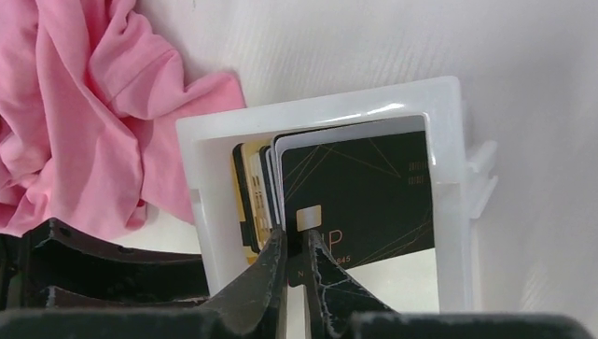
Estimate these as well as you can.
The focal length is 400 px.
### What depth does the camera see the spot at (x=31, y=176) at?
36.7cm

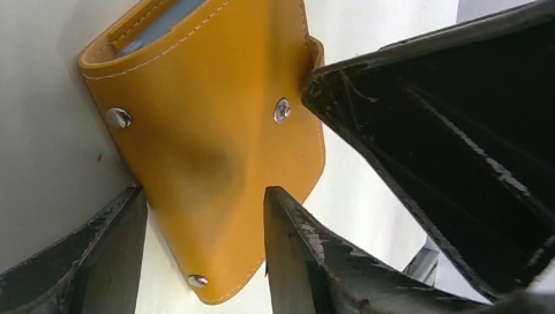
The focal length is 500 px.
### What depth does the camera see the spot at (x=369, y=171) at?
35.8cm

